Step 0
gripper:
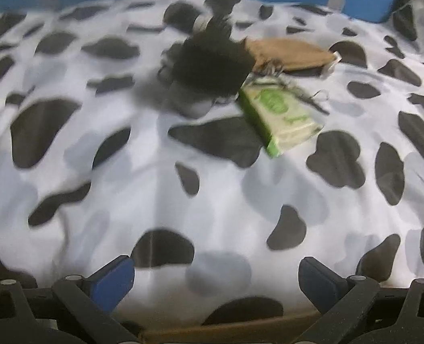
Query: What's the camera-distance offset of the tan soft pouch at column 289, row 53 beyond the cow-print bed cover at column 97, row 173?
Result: Approx. 15.8 centimeters
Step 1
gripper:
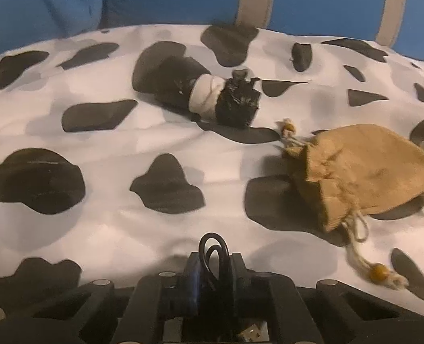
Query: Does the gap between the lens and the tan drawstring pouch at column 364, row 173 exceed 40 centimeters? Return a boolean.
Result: False
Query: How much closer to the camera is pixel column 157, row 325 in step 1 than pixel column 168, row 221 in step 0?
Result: 15.6 centimeters
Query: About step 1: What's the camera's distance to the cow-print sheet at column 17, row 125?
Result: Approx. 19.8 centimeters
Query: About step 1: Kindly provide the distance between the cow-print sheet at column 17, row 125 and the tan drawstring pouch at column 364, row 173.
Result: Approx. 26.4 centimeters
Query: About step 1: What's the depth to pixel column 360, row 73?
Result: Approx. 31.8 centimeters
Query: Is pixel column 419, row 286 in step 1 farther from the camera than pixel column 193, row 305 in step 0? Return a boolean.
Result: False
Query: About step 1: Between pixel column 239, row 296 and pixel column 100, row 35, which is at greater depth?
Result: Pixel column 100, row 35
